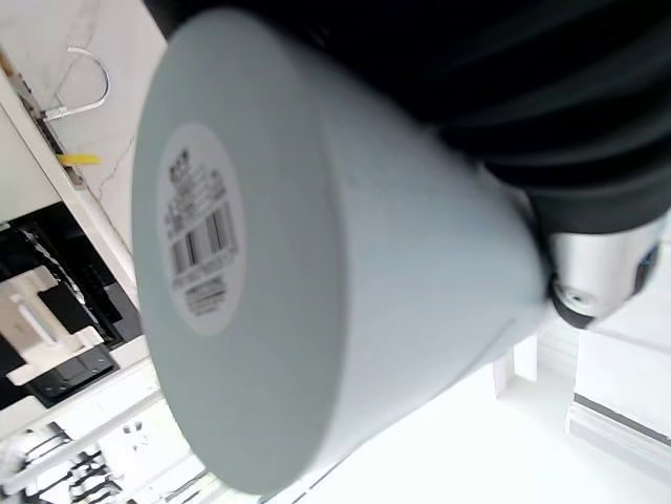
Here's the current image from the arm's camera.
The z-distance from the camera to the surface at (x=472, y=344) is 0.066 m.
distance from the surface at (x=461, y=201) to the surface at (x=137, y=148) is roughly 0.076 m
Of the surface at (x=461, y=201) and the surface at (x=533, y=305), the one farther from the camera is the surface at (x=533, y=305).
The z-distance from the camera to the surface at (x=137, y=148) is 0.080 m.
